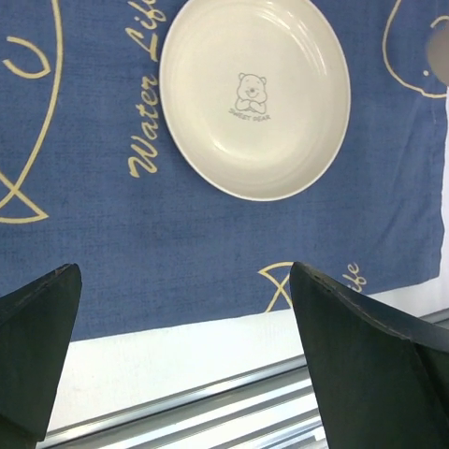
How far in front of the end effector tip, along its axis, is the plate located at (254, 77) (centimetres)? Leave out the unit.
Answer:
25.1
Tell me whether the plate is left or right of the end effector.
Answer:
right
